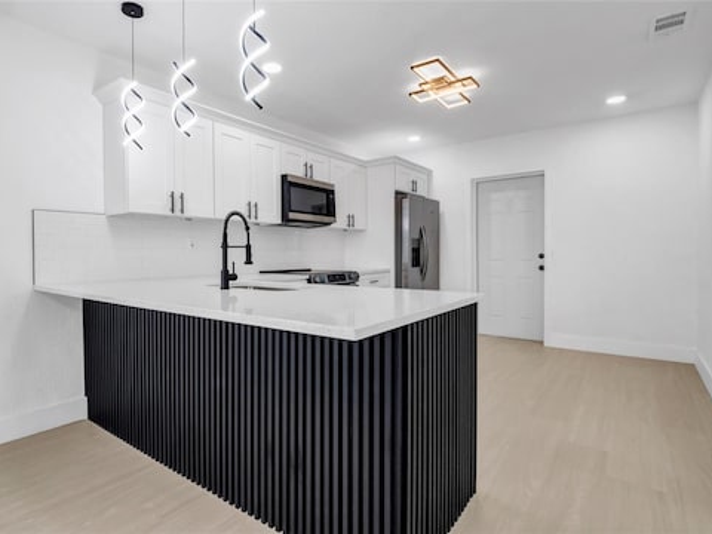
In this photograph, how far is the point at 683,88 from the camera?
4.03 m

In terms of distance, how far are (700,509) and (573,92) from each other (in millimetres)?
3404

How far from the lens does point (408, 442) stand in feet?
4.47

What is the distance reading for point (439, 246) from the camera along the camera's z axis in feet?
19.4

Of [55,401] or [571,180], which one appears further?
[571,180]

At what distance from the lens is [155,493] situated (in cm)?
195

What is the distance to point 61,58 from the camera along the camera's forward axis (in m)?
2.73

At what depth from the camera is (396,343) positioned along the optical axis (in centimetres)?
133

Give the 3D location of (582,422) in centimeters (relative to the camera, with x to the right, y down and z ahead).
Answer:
(147, 101, 290)

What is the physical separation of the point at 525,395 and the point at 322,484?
8.07 ft

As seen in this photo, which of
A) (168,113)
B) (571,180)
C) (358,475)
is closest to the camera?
(358,475)

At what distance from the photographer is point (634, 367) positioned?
170 inches

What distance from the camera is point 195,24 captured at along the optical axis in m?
2.67

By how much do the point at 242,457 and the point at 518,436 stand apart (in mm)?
1736

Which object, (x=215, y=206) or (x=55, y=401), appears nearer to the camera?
(x=55, y=401)

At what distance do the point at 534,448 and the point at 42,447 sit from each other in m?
2.86

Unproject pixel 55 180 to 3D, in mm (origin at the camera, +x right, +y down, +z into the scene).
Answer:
(-1980, -571, 2704)

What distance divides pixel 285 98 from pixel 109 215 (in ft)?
6.33

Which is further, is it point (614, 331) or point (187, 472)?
point (614, 331)

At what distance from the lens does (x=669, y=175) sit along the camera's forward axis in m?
4.57

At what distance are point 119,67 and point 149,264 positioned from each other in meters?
1.48

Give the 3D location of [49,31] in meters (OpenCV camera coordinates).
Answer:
(-1.98, -1.51, 2.65)

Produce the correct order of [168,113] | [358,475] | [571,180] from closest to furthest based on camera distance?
[358,475] → [168,113] → [571,180]
